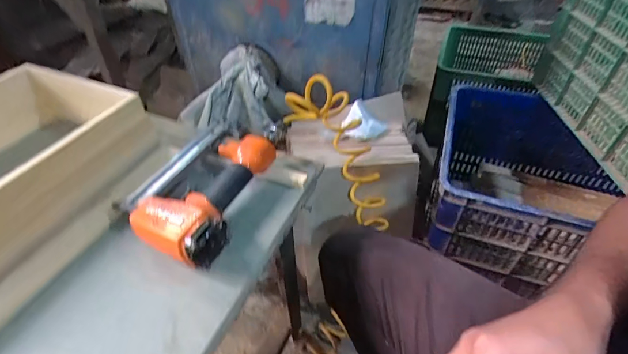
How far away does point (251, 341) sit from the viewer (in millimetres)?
802

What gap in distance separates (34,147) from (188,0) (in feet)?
1.460

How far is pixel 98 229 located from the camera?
1.490ft

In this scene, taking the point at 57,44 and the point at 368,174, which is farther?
the point at 57,44

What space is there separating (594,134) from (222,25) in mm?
814

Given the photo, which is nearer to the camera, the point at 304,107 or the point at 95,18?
the point at 304,107

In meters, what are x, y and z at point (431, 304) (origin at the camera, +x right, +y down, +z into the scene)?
(0.147, 0.159, 0.431)

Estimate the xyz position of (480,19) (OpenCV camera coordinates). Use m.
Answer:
(1.014, -0.958, 2.107)

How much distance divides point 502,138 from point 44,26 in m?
1.450

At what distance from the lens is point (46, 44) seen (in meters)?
1.174

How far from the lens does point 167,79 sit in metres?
1.209

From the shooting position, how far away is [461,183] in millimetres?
989

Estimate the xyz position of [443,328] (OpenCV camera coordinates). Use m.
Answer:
(0.157, 0.183, 0.418)

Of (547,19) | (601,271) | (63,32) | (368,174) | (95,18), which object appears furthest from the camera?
(547,19)

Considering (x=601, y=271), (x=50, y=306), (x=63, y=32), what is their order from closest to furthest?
(x=601, y=271) → (x=50, y=306) → (x=63, y=32)

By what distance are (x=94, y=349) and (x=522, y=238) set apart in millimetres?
685

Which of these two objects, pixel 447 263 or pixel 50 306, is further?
pixel 447 263

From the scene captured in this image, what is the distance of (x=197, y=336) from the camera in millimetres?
358

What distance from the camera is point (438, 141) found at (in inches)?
58.03

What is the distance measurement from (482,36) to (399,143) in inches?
36.33

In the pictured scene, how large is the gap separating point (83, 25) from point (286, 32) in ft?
2.312

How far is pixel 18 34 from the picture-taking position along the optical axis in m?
1.143

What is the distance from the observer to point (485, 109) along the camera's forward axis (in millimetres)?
908
